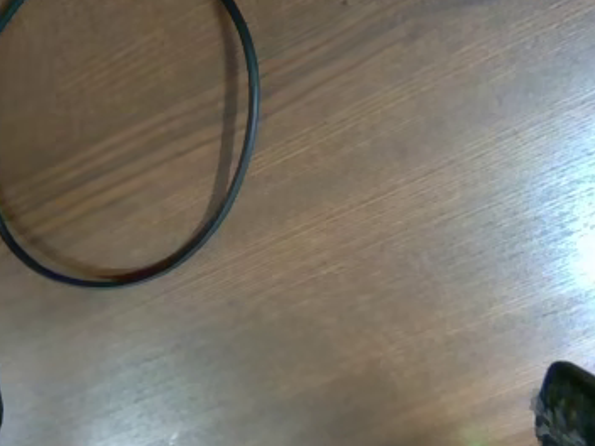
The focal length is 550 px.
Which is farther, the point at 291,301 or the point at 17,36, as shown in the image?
the point at 291,301

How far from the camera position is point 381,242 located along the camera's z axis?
34.0 centimetres

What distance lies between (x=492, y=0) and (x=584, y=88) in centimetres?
7.1

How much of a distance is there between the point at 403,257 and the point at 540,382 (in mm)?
134

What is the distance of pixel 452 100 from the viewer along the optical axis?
1.001 feet

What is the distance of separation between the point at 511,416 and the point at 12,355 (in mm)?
349

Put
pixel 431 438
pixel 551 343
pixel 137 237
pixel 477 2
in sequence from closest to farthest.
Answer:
pixel 477 2 → pixel 137 237 → pixel 551 343 → pixel 431 438

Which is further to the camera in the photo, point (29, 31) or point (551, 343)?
point (551, 343)

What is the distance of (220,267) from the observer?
1.142ft

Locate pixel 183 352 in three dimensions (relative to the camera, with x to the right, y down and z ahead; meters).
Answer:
(-0.078, 0.088, 0.374)

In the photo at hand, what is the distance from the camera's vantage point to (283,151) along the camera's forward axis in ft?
1.041

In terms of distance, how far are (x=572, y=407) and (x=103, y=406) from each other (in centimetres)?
37.0

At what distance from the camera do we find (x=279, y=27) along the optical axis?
11.44 inches

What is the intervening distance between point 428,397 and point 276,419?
10.7cm

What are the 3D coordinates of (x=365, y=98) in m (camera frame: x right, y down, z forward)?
(0.038, -0.069, 0.305)

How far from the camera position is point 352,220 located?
0.334m

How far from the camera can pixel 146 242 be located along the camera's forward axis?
342mm

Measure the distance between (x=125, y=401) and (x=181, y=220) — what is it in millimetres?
150

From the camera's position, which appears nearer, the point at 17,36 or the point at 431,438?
the point at 17,36

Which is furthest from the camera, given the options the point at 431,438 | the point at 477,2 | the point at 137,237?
the point at 431,438

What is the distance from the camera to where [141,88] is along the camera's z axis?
0.304m

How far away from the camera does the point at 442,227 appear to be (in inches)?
13.18

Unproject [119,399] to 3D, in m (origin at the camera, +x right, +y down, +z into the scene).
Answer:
(-0.128, 0.126, 0.391)
